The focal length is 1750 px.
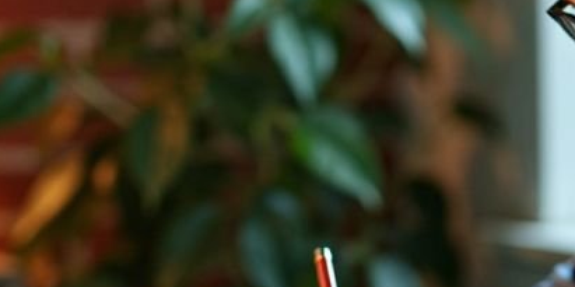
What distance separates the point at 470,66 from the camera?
3129 millimetres

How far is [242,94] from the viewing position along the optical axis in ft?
9.43

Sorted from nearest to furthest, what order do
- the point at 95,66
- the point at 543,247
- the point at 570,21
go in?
the point at 570,21 < the point at 543,247 < the point at 95,66

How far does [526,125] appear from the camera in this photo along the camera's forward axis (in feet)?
9.61

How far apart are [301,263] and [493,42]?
53 centimetres

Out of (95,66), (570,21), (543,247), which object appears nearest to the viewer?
(570,21)

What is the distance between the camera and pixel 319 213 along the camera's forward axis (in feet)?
10.1

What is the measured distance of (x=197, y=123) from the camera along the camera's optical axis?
10.0 feet

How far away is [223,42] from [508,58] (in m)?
0.49

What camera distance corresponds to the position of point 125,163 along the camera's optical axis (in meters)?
2.99

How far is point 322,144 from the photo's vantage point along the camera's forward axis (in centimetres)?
282

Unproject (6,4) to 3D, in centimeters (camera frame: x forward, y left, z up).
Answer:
(331, 52, 26)

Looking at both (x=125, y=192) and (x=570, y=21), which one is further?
(x=125, y=192)

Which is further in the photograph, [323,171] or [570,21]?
[323,171]

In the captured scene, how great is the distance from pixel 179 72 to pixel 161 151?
0.18m

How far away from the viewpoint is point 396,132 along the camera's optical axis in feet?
10.3

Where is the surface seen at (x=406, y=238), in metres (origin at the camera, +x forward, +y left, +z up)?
(3.00, -0.20, -0.16)

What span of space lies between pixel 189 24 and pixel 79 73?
0.22 meters

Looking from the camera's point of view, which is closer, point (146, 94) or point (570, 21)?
point (570, 21)

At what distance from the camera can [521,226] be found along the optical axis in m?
2.91

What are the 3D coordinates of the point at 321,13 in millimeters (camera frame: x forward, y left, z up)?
(2954, -57, 219)

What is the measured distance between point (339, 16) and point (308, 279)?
509 mm

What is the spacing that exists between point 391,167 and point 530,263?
28.4 inches
